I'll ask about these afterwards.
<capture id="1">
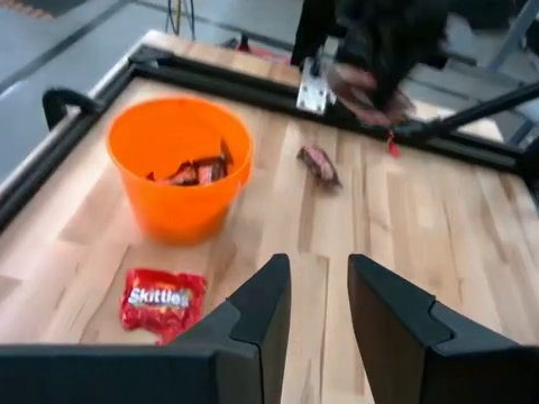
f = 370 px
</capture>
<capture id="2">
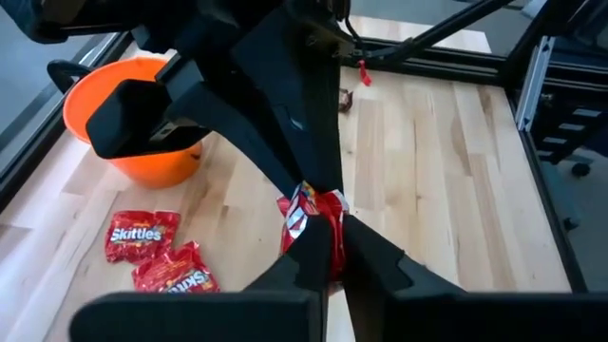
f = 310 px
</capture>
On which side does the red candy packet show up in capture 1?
Left
